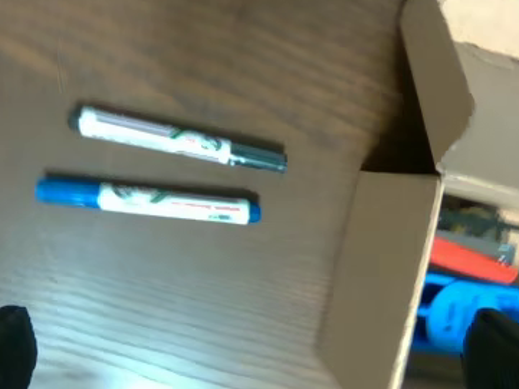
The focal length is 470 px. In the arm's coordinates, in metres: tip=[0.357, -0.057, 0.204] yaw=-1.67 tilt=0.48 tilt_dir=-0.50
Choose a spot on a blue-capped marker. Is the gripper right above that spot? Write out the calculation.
Blue-capped marker: at (66, 191)
Going straight down, the gripper lands at: (177, 215)
Gap right in the picture ≈ -0.067 m
Gap up in the picture ≈ 0.014 m
Picture right, in the arm's axes = (cos(yaw), sin(yaw)) = (cos(-1.67), sin(-1.67)) = (-0.099, -0.995)
Picture up, in the arm's axes = (-sin(yaw), cos(yaw)) = (0.995, -0.099)
Move = gap right × picture right + gap up × picture up = -0.067 × (-0.099, -0.995) + 0.014 × (0.995, -0.099) = (0.021, 0.065) m
Target = tip + move = (0.357, -0.057) + (0.021, 0.065) = (0.378, 0.008) m
Length of the move = √(0.021² + 0.065²) = 0.068 m
Lined up (within 0.02 m)? 0.068 ≥ 0.02, so no
